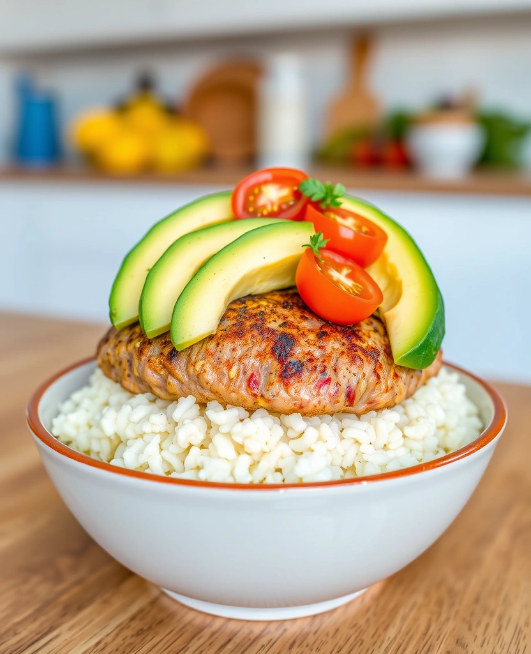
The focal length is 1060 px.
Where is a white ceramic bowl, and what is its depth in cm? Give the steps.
Pixel: (263, 521)
Edge pixels: (74, 515), (450, 521)
Span in pixels = √((450 - 74)² + (521 - 515)²) = 376 px
True span ≈ 11.9 cm
Distance from the camera = focal length × true span / span in pixels = 1060 × 11.9 / 376 = 33.5 cm
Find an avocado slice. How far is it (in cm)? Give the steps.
Pixel: (405, 292)
Edge pixels: (367, 202), (429, 364)
Span in pixels = √((429 - 367)² + (364 - 202)²) = 173 px
True span ≈ 6.2 cm
Distance from the camera = focal length × true span / span in pixels = 1060 × 6.2 / 173 = 38.0 cm
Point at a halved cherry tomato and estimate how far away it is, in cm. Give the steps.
Pixel: (337, 288)
Edge pixels: (299, 264), (375, 310)
Span in pixels = √((375 - 299)² + (310 - 264)²) = 89 px
True span ≈ 3.1 cm
Distance from the camera = focal length × true span / span in pixels = 1060 × 3.1 / 89 = 36.9 cm
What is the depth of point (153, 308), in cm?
37.0
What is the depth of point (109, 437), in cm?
38.5
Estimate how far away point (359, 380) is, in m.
0.36
